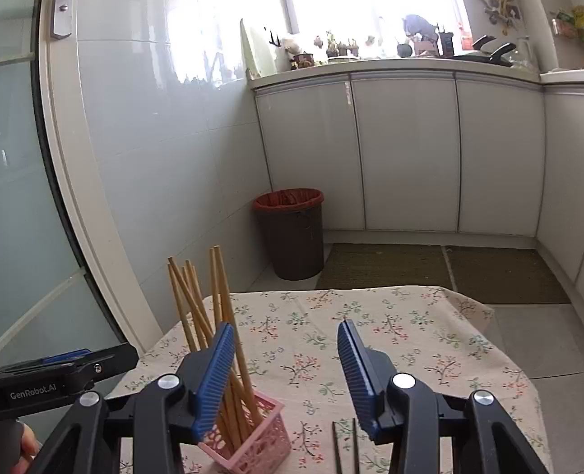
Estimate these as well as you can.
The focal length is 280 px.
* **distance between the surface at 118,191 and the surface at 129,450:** 50.1 cm.
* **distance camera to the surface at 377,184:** 106.3 cm.
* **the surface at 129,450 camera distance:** 23.4 cm.
